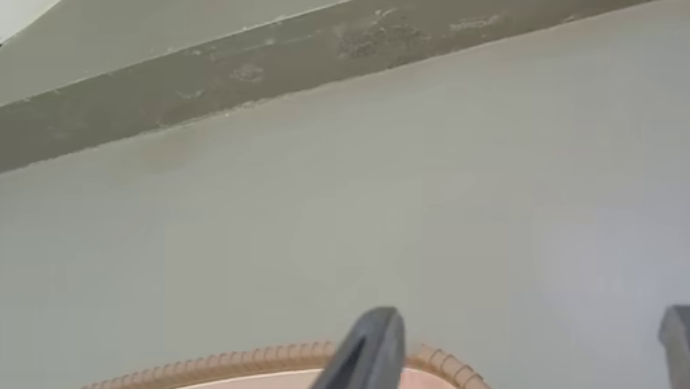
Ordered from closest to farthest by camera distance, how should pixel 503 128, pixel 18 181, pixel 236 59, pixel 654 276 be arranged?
pixel 654 276 < pixel 503 128 < pixel 236 59 < pixel 18 181

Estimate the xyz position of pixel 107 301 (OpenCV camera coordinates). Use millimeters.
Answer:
(-203, 96, 629)

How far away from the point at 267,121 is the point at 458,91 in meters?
0.198

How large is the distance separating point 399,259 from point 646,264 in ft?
0.600

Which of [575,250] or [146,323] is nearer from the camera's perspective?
[575,250]

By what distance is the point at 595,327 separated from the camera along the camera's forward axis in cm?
38.1

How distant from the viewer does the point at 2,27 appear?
33.70 inches

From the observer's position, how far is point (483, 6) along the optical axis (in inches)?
22.18

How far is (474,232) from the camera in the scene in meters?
0.473

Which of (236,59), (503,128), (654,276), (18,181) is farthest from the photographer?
(18,181)

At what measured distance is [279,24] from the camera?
0.622m

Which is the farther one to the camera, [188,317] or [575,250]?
[188,317]

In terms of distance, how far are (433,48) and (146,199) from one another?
31.1 cm

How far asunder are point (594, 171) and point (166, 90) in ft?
1.428

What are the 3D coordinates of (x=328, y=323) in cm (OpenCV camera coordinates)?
(-1.1, 9.5, 49.1)

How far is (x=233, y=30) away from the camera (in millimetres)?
641

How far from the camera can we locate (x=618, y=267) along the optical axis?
0.396 metres

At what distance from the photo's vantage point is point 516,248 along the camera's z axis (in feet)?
1.464

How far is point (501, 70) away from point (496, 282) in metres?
0.207

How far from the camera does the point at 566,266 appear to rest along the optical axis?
0.418 m

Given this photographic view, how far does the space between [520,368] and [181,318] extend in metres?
0.299

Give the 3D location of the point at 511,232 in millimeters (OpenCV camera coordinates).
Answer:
(118, 26, 457)

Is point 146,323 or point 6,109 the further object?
point 6,109
